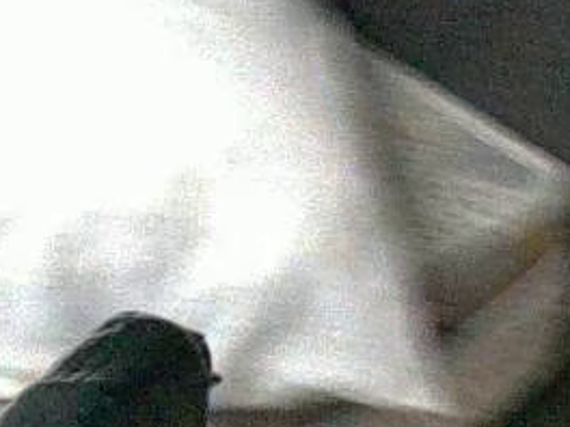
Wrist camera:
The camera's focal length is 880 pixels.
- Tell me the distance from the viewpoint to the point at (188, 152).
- The point at (188, 152) sits about 51.3 centimeters away.
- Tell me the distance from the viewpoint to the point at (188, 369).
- The point at (188, 369) sits about 9.1 centimeters away.
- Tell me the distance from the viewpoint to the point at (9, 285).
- The point at (9, 285) sits about 50.7 centimeters away.
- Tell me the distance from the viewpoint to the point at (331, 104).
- The point at (331, 104) sits about 54.9 centimeters away.
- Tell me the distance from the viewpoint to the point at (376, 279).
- The point at (376, 279) sits about 51.2 centimeters away.
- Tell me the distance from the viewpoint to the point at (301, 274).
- The point at (301, 274) sits about 50.6 centimeters away.
